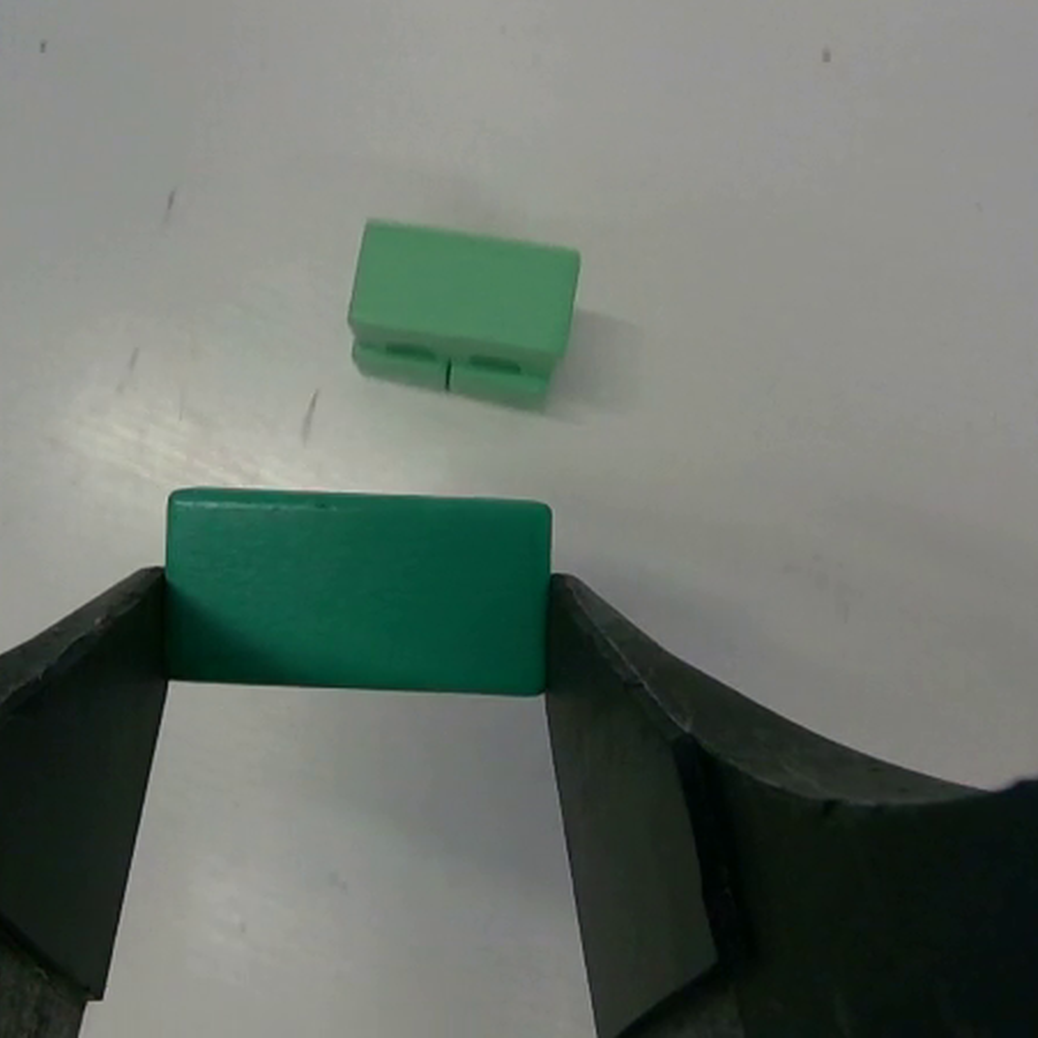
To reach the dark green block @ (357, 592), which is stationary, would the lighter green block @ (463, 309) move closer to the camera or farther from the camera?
closer
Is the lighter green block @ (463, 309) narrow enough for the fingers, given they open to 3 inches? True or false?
true
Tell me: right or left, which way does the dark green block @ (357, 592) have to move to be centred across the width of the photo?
right
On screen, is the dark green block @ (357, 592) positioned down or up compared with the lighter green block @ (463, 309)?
down
